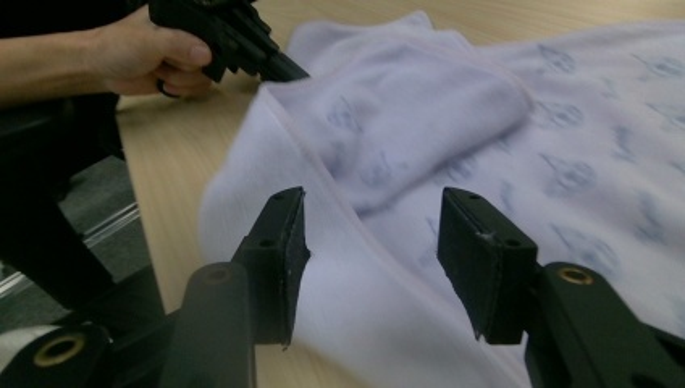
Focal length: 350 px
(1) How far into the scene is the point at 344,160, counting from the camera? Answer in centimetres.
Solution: 24.6 centimetres
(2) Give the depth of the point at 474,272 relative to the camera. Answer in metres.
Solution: 0.081 metres
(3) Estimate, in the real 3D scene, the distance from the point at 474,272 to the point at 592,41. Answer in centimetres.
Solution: 27.8 centimetres
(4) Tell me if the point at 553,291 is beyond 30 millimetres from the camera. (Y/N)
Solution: Y
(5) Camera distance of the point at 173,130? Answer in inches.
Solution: 13.3 inches
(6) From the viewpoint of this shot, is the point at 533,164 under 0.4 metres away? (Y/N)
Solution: Y
